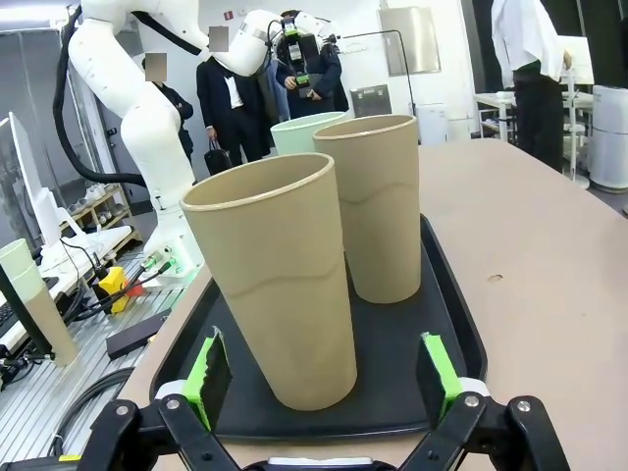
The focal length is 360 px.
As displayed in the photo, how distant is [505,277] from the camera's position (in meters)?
0.32

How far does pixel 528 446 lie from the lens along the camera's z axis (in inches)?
2.71

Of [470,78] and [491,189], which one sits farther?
[470,78]

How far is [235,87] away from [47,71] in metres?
1.90

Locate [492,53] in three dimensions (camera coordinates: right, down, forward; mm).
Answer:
(1972, -2176, 3301)

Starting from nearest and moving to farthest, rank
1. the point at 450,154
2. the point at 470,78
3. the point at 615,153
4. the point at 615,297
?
the point at 615,297 < the point at 450,154 < the point at 615,153 < the point at 470,78

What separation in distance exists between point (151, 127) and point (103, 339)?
428 mm

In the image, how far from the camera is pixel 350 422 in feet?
0.70

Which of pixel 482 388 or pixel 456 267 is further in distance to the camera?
pixel 456 267

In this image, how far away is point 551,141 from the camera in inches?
67.37

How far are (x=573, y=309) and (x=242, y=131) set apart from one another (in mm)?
3050

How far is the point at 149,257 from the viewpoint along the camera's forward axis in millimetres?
745

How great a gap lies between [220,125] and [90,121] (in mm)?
1517

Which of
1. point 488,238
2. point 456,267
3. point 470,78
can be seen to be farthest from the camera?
point 470,78

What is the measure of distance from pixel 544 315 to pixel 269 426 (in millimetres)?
236

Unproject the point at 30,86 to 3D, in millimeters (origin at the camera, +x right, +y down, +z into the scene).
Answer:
(-2552, -1400, 2167)

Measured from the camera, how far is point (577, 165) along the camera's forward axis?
2.58 metres

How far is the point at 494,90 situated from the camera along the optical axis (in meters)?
3.48

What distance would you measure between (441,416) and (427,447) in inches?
1.06

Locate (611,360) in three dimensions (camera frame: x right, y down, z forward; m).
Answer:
(0.218, 0.086, 0.189)

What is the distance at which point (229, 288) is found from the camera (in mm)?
183

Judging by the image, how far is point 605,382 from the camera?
0.18 m

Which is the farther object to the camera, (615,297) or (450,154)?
(450,154)
